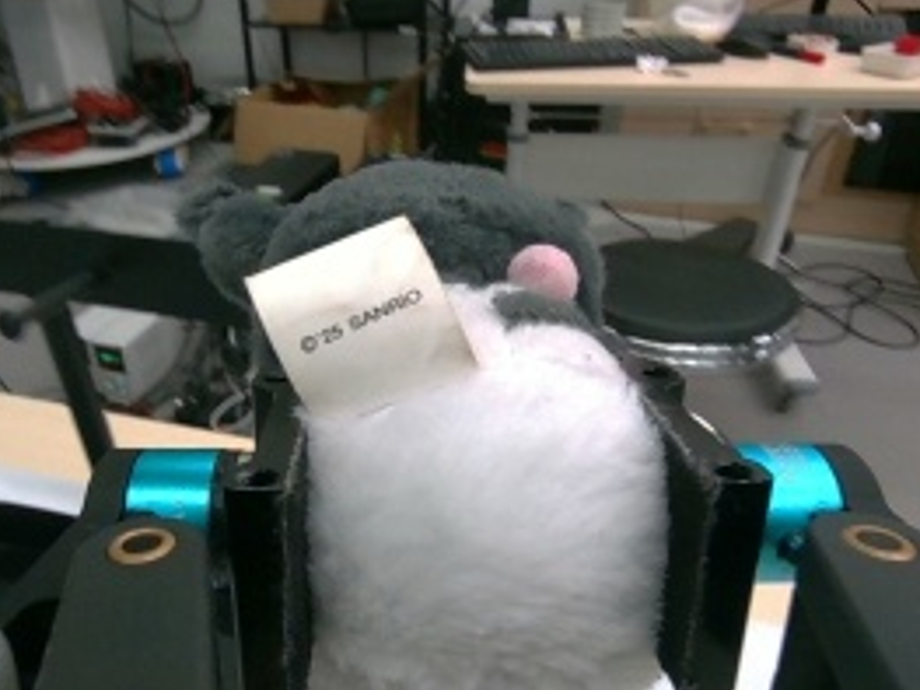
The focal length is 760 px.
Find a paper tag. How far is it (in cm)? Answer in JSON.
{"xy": [351, 309], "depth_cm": 8.6}
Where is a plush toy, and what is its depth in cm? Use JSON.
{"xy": [487, 485], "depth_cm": 7.7}
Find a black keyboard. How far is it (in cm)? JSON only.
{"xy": [491, 50], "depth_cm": 130.0}
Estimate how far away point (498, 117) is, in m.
2.640
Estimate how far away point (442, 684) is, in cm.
8.0
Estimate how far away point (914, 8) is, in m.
1.736
